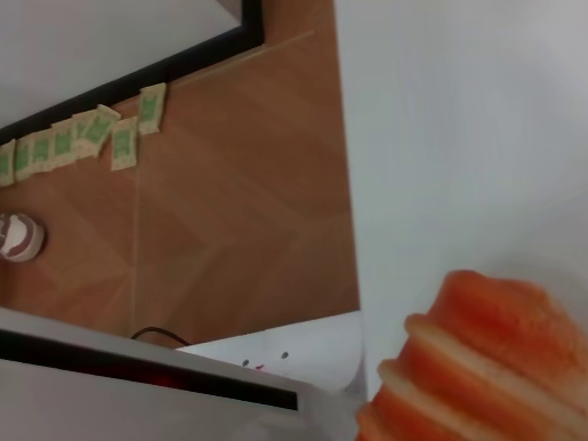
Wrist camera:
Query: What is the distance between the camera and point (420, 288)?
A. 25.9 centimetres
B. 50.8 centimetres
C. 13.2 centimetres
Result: A
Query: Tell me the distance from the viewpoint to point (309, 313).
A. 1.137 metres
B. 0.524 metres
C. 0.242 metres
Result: A
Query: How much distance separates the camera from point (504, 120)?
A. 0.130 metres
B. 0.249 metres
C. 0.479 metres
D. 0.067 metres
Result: B
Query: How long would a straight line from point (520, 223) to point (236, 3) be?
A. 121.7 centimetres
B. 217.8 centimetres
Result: A
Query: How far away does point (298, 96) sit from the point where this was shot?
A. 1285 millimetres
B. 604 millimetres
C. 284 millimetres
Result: A
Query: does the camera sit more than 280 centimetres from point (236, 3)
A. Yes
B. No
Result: B
